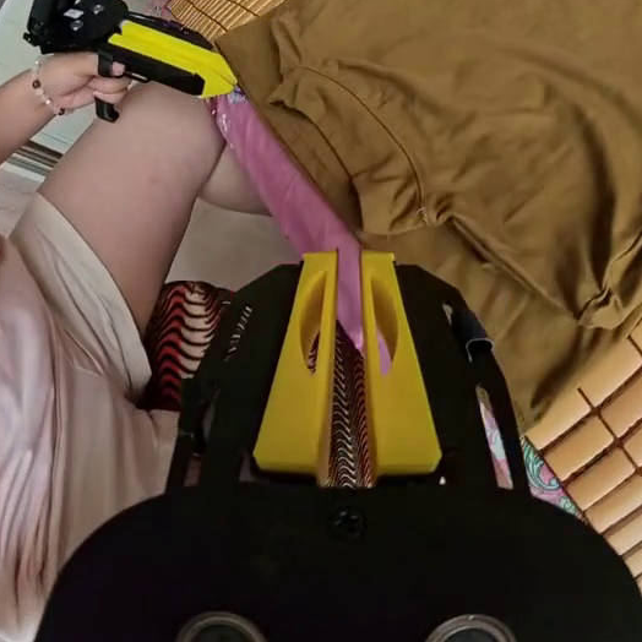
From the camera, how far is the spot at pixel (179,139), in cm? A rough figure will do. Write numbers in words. thirty-three centimetres
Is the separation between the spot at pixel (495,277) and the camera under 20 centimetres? yes
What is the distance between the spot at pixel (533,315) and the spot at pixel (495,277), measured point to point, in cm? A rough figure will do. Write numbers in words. three centimetres
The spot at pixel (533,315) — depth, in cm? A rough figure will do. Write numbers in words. fifteen centimetres
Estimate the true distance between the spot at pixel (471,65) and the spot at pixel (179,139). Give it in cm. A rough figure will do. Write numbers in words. thirty-one centimetres
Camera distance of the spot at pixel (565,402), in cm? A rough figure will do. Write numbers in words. fifteen centimetres
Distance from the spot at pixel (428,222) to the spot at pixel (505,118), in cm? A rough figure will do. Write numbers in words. eight centimetres
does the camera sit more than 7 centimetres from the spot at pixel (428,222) yes
